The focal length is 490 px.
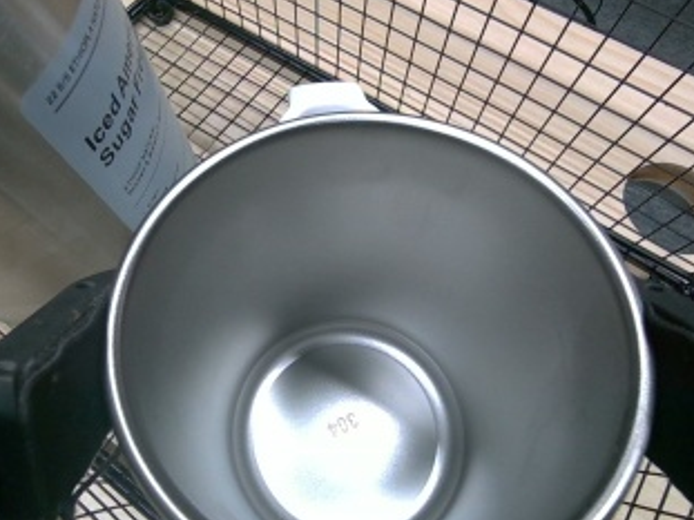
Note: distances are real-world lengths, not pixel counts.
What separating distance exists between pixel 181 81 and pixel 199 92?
1.4 cm

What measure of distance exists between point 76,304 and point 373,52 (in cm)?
23.8

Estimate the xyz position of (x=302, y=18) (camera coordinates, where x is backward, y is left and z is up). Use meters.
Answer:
(-0.277, 0.026, 0.139)

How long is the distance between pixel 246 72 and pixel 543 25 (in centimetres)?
17.1

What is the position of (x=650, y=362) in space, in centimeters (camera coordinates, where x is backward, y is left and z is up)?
(-7.3, -4.4, -1.5)

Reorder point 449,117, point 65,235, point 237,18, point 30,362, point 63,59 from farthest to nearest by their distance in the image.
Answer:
point 237,18, point 449,117, point 65,235, point 63,59, point 30,362

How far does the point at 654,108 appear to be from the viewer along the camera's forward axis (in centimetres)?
26.5

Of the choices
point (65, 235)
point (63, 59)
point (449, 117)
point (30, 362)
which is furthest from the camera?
point (449, 117)

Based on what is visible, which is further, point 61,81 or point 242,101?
point 242,101

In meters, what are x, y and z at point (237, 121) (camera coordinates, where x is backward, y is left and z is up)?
(-0.246, 0.056, 0.071)

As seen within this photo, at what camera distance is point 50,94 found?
77 mm

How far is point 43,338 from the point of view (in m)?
0.060

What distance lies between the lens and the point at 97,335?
0.069m

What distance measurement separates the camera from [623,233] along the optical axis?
23.5 cm

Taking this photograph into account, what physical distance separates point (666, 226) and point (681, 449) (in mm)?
202

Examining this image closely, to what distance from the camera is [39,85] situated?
0.074m

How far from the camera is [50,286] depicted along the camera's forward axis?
4.28 inches

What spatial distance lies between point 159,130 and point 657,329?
11.1 cm

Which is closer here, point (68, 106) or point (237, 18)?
point (68, 106)

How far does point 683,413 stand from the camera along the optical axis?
0.070 metres

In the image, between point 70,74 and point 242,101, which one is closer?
point 70,74

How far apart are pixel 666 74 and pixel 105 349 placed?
0.315 metres

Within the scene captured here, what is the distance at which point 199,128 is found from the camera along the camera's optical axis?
0.244 meters
